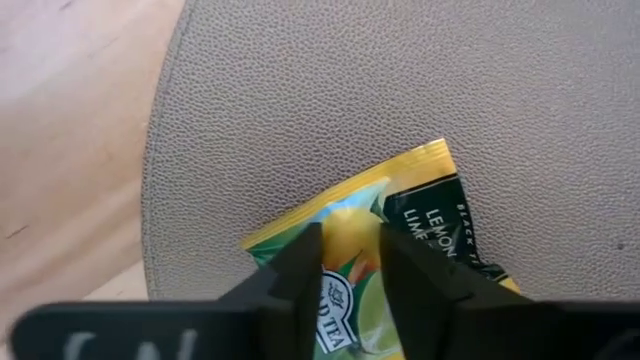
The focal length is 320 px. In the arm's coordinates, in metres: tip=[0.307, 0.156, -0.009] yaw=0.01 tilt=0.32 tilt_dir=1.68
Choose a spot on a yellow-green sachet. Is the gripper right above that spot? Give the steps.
Yellow-green sachet: pixel (428, 208)
Where the gripper would land: (352, 239)
Offset right in the picture ≈ 0.023 m
Offset up in the picture ≈ 0.011 m
Picture right, in the arm's axes = (cos(yaw), sin(yaw)) = (cos(0.01), sin(0.01)) = (1.000, 0.010)
Picture up, in the arm's axes = (-sin(yaw), cos(yaw)) = (-0.010, 1.000)
Move = offset right * picture right + offset up * picture up = 0.023 * (1.000, 0.010) + 0.011 * (-0.010, 1.000) = (0.023, 0.011) m
Target = tip + move = (0.307, 0.156) + (0.023, 0.011) = (0.330, 0.167) m
Distance to move = sqrt(0.023^2 + 0.011^2) = 0.025 m
Lined up (within 0.02 m)? 0.025 >= 0.02, so no
